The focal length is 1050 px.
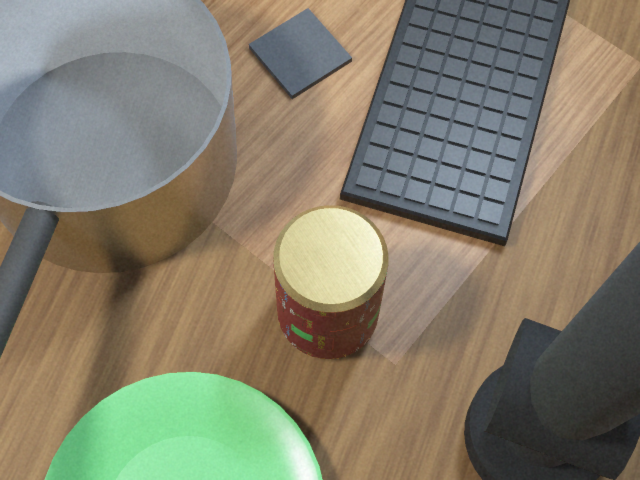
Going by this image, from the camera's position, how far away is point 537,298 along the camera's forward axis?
777mm

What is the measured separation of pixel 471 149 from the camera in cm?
80.9

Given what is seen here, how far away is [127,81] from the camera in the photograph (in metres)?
0.841

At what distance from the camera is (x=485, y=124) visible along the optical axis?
2.672 feet

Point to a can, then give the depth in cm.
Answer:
[329, 280], 66.3 cm

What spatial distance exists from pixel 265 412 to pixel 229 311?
0.284ft

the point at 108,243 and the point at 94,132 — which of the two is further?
the point at 94,132

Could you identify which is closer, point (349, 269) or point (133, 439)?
point (349, 269)

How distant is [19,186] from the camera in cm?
80.4

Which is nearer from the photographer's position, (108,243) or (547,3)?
(108,243)

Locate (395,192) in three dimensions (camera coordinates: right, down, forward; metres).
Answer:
(0.057, -0.036, 0.791)

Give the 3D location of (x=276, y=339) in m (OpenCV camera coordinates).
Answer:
(-0.032, 0.072, 0.762)

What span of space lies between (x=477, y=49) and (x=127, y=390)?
383 millimetres

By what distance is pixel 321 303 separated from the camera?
657mm

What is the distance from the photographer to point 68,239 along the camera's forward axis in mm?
720

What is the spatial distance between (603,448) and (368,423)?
0.187m

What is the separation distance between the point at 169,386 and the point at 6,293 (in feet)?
0.466

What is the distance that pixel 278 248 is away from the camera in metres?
0.672
